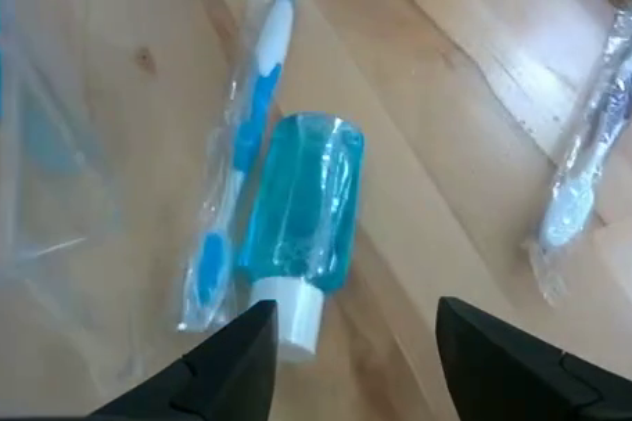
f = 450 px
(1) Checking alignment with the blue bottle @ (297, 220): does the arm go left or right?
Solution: left
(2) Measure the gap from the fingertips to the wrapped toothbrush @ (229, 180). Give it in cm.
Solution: 9 cm
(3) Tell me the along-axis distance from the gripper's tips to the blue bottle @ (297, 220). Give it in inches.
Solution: 2 in
